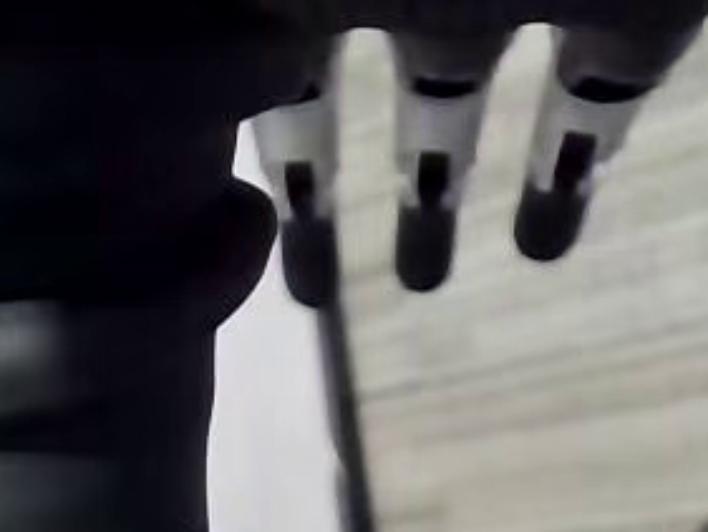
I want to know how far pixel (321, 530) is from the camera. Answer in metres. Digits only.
0.585
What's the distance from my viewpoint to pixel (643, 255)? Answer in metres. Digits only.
0.593
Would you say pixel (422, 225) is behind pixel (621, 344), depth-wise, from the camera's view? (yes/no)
No.
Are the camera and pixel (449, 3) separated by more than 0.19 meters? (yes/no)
No.
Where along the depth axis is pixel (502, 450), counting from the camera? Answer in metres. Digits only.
0.601
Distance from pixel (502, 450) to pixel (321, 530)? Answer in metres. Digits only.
0.161
